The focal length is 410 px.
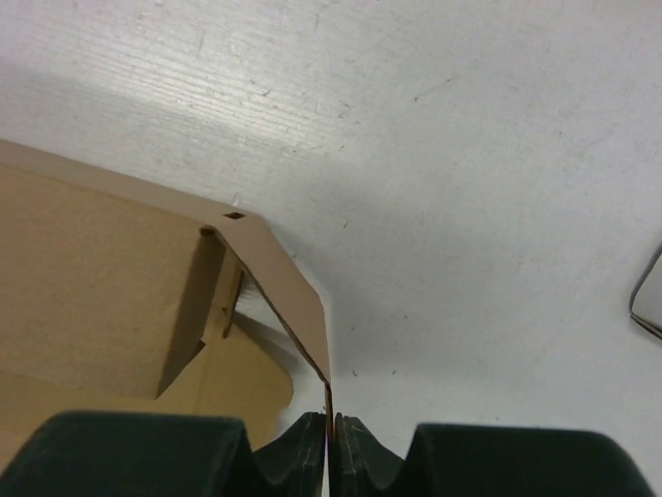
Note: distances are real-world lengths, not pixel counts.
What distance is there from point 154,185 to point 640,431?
294 millimetres

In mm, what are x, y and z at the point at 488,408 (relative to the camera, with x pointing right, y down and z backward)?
(87, 88, -221)

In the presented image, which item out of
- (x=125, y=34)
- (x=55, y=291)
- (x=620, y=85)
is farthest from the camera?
(x=620, y=85)

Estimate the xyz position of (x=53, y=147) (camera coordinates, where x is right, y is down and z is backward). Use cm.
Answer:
(-12.2, -4.4, -17.8)

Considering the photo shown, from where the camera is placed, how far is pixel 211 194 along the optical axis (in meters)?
0.188

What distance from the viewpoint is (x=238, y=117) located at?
0.183 meters

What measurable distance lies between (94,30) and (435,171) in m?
0.163

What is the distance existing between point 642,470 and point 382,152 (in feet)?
0.794

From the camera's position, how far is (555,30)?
0.615 ft

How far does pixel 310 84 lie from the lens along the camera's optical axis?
18.3cm

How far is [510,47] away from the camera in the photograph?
187mm

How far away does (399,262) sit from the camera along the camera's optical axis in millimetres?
201

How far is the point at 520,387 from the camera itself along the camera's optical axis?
22.0 cm

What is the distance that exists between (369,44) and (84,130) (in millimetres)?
133

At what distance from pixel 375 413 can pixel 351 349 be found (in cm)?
4.0

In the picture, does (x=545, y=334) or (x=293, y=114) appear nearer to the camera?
(x=293, y=114)

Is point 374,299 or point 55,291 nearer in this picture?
point 55,291

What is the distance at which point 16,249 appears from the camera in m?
0.096

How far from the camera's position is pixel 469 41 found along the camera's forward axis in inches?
7.29

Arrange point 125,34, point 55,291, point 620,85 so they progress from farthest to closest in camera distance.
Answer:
1. point 620,85
2. point 125,34
3. point 55,291

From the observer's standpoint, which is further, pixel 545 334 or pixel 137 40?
pixel 545 334

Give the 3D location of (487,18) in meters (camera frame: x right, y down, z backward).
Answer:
(0.073, -0.105, -0.184)

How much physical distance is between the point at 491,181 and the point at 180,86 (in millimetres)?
151
